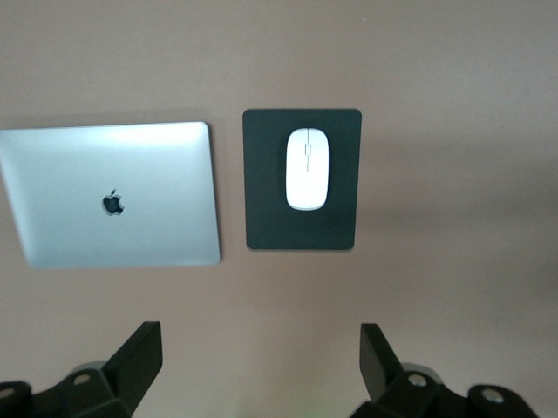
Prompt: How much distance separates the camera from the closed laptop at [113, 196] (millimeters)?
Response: 491 mm

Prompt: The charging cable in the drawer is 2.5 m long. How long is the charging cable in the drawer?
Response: 2.5 m

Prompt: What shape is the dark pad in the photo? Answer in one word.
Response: Rectangular

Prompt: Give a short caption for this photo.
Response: Laptop and mouse on a plain surface

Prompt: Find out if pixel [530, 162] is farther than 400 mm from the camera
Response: yes

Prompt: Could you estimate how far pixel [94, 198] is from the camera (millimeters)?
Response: 493 mm

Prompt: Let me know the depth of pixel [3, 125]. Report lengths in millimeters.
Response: 471 mm

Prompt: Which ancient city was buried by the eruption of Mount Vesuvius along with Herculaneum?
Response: Pompeii was buried by the eruption in AD 79.

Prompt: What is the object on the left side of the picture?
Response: It is a closed silver laptop with an Apple logo.

